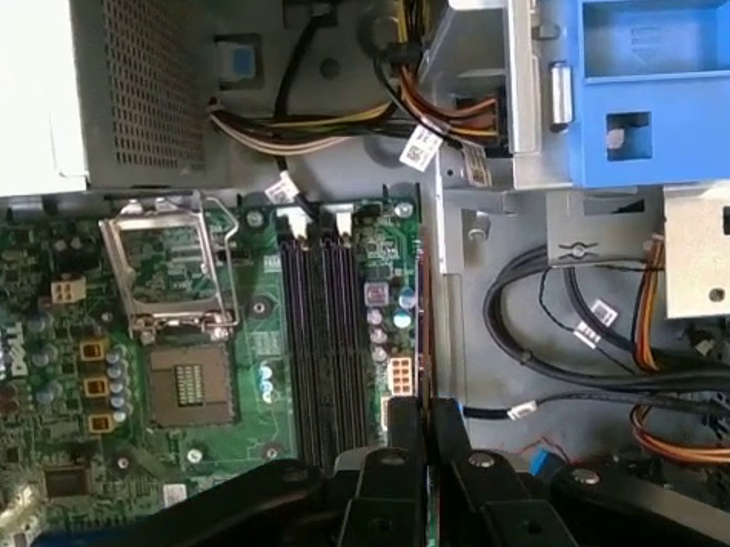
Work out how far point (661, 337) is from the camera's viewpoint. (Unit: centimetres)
about 31.5 centimetres
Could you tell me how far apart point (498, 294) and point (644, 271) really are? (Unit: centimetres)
about 7.7 centimetres
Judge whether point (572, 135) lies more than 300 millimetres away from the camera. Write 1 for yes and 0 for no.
0
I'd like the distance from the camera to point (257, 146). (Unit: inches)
about 11.2 inches
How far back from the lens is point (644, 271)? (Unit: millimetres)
about 251 millimetres
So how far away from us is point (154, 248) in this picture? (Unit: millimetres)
about 297 millimetres
